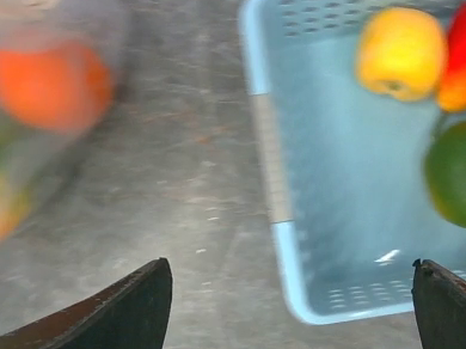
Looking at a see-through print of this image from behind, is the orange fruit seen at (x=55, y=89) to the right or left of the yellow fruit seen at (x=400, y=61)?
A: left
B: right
B

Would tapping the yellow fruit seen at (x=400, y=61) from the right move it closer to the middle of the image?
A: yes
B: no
A

